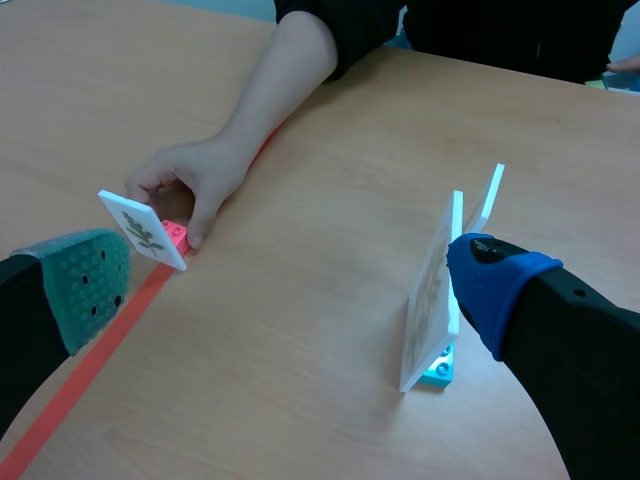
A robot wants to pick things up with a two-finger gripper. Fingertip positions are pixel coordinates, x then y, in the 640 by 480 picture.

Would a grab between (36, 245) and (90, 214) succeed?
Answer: No

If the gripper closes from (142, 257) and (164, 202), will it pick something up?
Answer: Yes

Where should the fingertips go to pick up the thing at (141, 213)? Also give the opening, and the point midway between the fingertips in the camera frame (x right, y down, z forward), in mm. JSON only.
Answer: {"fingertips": [[105, 218], [174, 226]], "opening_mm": 66, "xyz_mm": [-165, -14, 345]}

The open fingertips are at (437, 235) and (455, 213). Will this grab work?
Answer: No

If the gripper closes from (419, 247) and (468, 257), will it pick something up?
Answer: Yes

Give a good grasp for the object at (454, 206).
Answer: [[423, 235], [468, 242]]

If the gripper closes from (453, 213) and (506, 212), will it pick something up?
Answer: Yes

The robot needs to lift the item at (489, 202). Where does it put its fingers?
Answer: [[460, 207], [498, 219]]

